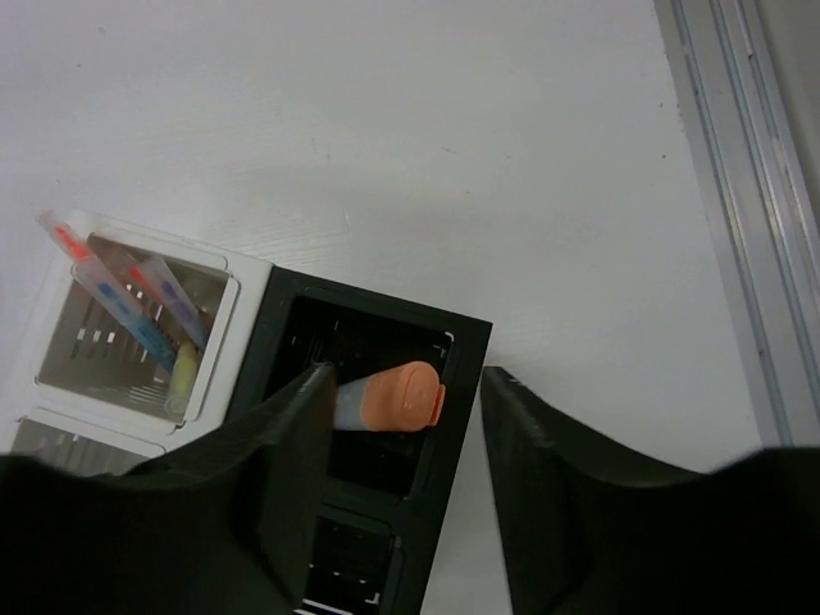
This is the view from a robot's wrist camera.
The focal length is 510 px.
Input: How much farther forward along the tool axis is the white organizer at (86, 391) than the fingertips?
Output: 4.5 cm
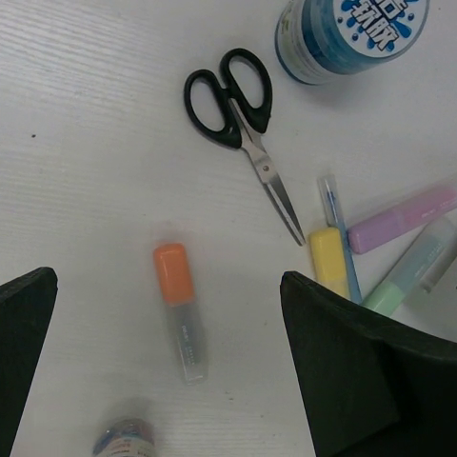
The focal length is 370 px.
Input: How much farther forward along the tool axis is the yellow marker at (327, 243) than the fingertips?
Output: 9.7 cm
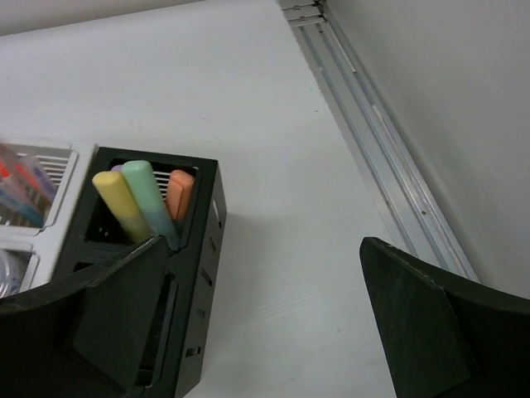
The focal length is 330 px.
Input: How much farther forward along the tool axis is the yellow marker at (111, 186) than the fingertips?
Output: 9.0 cm
